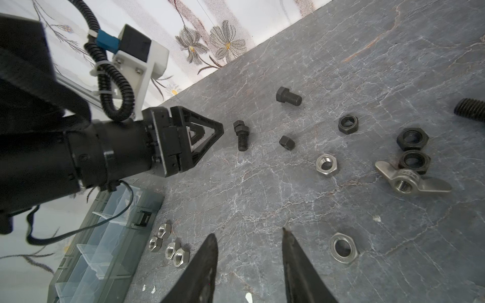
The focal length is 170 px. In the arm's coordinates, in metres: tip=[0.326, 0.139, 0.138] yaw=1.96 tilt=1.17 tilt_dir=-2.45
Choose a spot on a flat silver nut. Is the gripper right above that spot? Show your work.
Flat silver nut: at (343, 247)
Going straight down, the gripper lands at: (316, 256)
Error right in the picture ≈ 0.028 m
Error up in the picture ≈ 0.006 m
Picture right, in the arm's axes = (cos(yaw), sin(yaw)) = (cos(1.96), sin(1.96)) = (-0.379, 0.925)
Picture up, in the arm's axes = (-sin(yaw), cos(yaw)) = (-0.925, -0.379)
Move = error right * picture right + error up * picture up = 0.028 * (-0.379, 0.925) + 0.006 * (-0.925, -0.379) = (-0.016, 0.024) m
Target = tip + move = (0.326, 0.139) + (-0.016, 0.024) = (0.310, 0.163) m
Distance to move = sqrt((-0.016)^2 + 0.024^2) = 0.029 m
Lined up (within 0.02 m)? 0.029 >= 0.02, so no
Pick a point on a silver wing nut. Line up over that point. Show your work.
Silver wing nut: at (409, 180)
Going straight down, the gripper lands at: (316, 256)
Error right in the picture ≈ 0.098 m
Error up in the picture ≈ 0.049 m
Picture right, in the arm's axes = (cos(yaw), sin(yaw)) = (cos(1.96), sin(1.96)) = (-0.379, 0.925)
Picture up, in the arm's axes = (-sin(yaw), cos(yaw)) = (-0.925, -0.379)
Move = error right * picture right + error up * picture up = 0.098 * (-0.379, 0.925) + 0.049 * (-0.925, -0.379) = (-0.082, 0.072) m
Target = tip + move = (0.326, 0.139) + (-0.082, 0.072) = (0.244, 0.211) m
Distance to move = sqrt((-0.082)^2 + 0.072^2) = 0.109 m
Lined up before the move (within 0.02 m)? 0.109 >= 0.02, so no
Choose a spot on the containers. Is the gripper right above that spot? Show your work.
Containers: at (105, 249)
Going straight down, the gripper lands at: (316, 256)
Error right in the picture ≈ -0.396 m
Error up in the picture ≈ 0.023 m
Picture right, in the arm's axes = (cos(yaw), sin(yaw)) = (cos(1.96), sin(1.96)) = (-0.379, 0.925)
Picture up, in the arm's axes = (-sin(yaw), cos(yaw)) = (-0.925, -0.379)
Move = error right * picture right + error up * picture up = -0.396 * (-0.379, 0.925) + 0.023 * (-0.925, -0.379) = (0.129, -0.375) m
Target = tip + move = (0.326, 0.139) + (0.129, -0.375) = (0.455, -0.236) m
Distance to move = sqrt(0.129^2 + (-0.375)^2) = 0.397 m
Lined up (within 0.02 m)? 0.397 >= 0.02, so no
